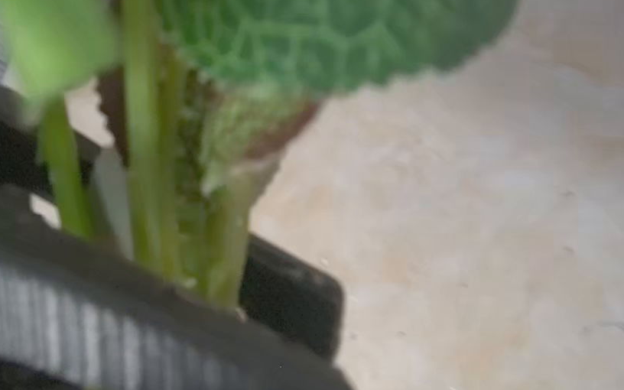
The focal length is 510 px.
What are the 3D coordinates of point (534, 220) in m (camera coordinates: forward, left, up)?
(0.290, -0.103, -0.014)

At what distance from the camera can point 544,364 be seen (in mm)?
271

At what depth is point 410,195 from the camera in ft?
1.035

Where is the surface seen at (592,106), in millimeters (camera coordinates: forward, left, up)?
(296, -128, 37)

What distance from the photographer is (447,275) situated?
0.296 meters

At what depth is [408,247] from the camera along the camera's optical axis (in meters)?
0.308

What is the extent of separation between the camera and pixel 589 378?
264 mm

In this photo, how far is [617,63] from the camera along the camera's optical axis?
0.298m

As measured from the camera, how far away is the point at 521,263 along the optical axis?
28.6 centimetres

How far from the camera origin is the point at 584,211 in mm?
284

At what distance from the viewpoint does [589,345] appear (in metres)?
0.267

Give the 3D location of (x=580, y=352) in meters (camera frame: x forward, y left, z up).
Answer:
(0.268, -0.116, -0.068)
